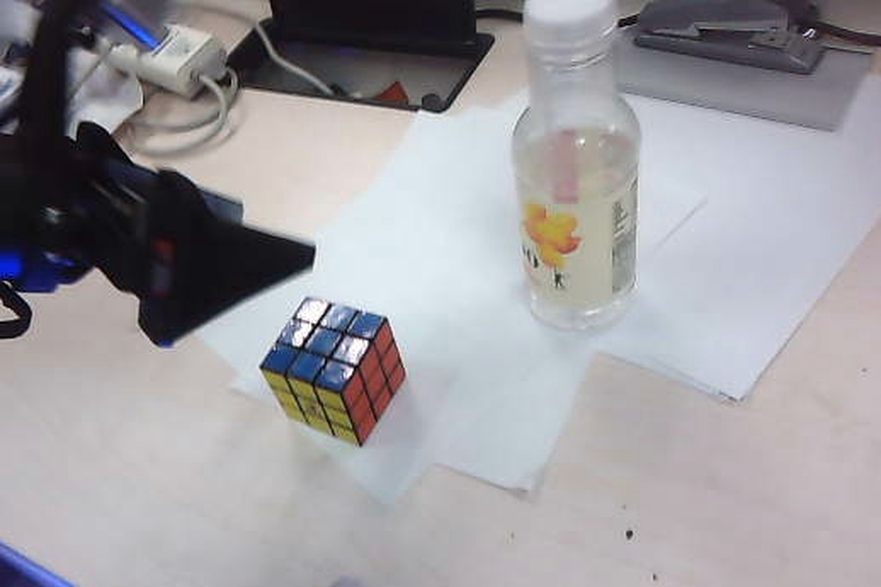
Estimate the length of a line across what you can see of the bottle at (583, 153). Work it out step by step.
Actual size: about 6.0 cm
Endpoints: (514, 153), (636, 153)
Size in the image = 636 - 514 = 122 px
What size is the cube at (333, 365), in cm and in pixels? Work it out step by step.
Actual size: about 7.7 cm
Endpoints: (282, 333), (390, 400)
Size in the image = sqrt((390 - 282)^2 + (400 - 333)^2) = 127 px
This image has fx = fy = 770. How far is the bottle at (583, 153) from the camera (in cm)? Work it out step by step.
Depth = focal length * actual size / size in the image = 770 * 6.0 / 122 = 37.9 cm
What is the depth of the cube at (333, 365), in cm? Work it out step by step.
Depth = focal length * actual size / size in the image = 770 * 7.7 / 127 = 46.7 cm
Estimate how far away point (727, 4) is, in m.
0.573
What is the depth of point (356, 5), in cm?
74.0
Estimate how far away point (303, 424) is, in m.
0.482
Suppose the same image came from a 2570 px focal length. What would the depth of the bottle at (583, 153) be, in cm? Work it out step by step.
Depth = focal length * actual size / size in the image = 2570 * 6.0 / 122 = 126.4 cm
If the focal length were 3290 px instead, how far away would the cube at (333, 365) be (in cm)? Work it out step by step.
Depth = focal length * actual size / size in the image = 3290 * 7.7 / 127 = 199.5 cm
